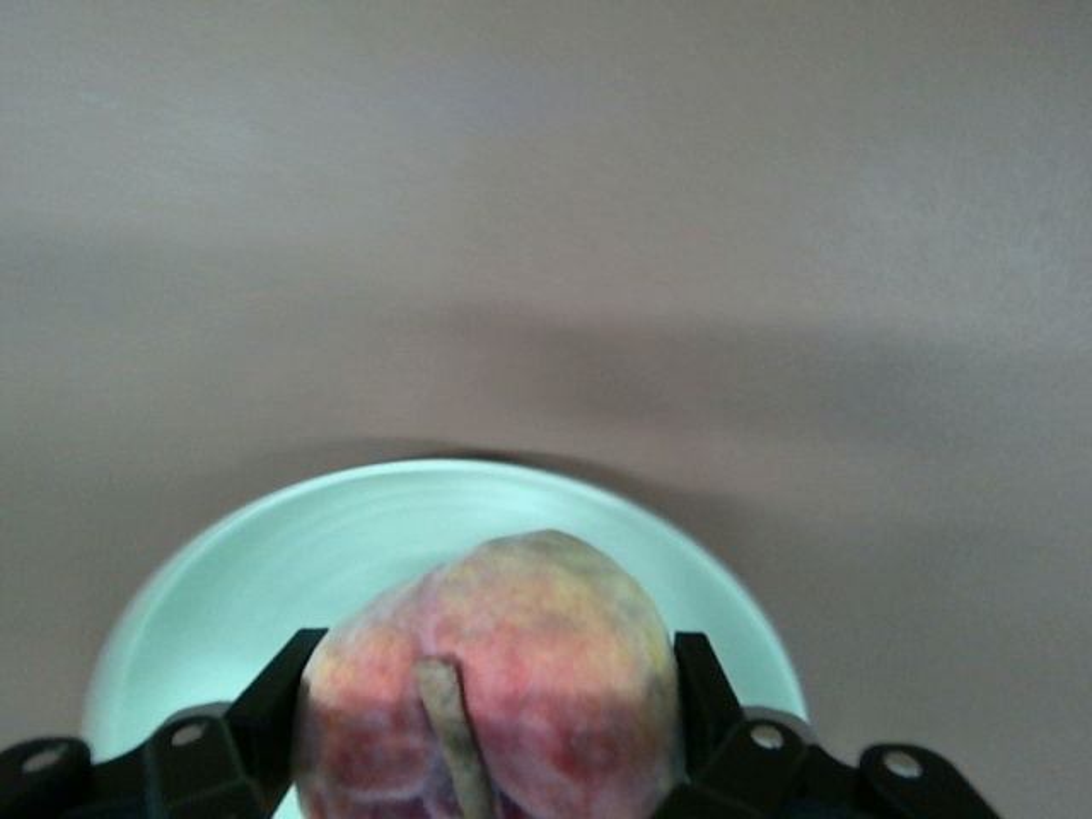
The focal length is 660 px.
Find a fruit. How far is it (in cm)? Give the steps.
Pixel: (555, 638)
Endpoints: (488, 543), (488, 775)
Size in pixels = 775 − 543 = 232 px
Real size ≈ 4.3 cm
Distance from the camera = focal length × real size / size in pixels = 660 × 4.3 / 232 = 12.2 cm
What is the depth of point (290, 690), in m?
0.128
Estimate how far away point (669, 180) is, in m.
0.193
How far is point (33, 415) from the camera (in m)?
0.210
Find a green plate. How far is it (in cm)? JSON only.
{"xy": [313, 550], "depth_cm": 20.4}
